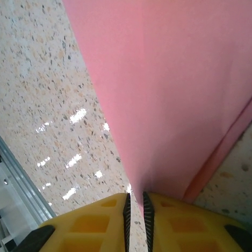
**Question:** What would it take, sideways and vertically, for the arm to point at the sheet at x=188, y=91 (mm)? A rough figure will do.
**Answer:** right 14 mm, up 54 mm

